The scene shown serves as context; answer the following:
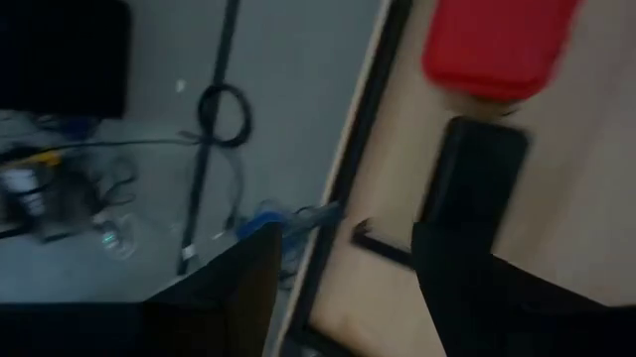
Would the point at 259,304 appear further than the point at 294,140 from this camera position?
No

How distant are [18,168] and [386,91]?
2306mm

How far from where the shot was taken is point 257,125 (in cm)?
141.1

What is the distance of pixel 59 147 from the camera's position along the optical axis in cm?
179.4

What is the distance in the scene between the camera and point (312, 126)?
1300 millimetres

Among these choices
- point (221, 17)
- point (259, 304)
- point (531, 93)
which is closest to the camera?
point (259, 304)

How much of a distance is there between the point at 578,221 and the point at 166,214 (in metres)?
1.766

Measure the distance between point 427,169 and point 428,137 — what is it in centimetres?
3.5

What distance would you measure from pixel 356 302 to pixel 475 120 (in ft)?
1.087

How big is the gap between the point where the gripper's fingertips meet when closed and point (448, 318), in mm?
39

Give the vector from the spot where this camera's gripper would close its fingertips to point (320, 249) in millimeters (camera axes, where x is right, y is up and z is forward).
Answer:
(-10, -67, 300)

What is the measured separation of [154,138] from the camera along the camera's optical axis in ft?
5.576

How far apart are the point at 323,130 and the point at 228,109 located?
493 millimetres

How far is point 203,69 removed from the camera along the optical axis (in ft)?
4.994

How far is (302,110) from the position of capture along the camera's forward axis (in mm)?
1314

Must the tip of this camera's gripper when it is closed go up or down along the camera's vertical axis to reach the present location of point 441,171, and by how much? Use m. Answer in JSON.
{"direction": "up", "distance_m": 0.024}

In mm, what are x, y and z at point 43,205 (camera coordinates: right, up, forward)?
(-1716, -147, 1968)

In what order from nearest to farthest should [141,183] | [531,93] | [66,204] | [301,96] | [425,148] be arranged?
[531,93] < [425,148] < [301,96] < [141,183] < [66,204]

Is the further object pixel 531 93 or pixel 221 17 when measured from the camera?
pixel 221 17

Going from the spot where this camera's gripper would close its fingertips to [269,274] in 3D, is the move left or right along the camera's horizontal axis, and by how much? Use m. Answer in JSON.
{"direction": "left", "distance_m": 0.024}

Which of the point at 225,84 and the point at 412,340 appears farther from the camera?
the point at 225,84

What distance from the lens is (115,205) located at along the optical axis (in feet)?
6.153

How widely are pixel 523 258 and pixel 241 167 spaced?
1.280m

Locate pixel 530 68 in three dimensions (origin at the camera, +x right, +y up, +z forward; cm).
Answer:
(7.6, 4.1, 11.6)

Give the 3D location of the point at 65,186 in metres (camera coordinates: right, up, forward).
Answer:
(-1.572, -0.030, 1.957)

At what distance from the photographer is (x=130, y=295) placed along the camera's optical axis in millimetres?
1875

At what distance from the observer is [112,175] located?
1.873m
